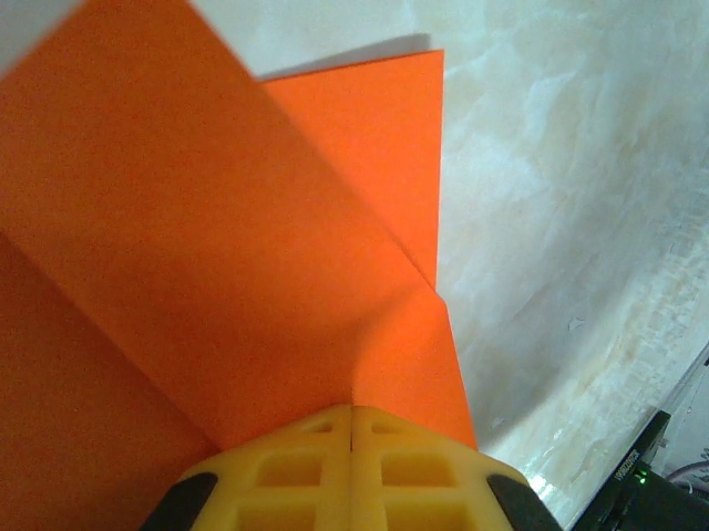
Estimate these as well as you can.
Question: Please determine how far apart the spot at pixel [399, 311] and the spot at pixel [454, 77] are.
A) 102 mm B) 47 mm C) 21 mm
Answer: B)

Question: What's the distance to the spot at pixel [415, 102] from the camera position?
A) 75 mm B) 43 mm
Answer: A)

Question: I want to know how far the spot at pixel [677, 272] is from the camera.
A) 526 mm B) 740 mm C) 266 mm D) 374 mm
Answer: C)

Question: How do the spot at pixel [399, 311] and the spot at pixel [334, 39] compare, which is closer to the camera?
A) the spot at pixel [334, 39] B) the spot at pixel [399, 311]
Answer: A)

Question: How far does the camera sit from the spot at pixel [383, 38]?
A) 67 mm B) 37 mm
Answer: A)

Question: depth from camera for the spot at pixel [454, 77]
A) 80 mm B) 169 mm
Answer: A)

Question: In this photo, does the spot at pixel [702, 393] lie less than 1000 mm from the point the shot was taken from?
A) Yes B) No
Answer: A)

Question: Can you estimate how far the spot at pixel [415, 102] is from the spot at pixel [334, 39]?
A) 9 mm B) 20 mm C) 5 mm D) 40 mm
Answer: B)

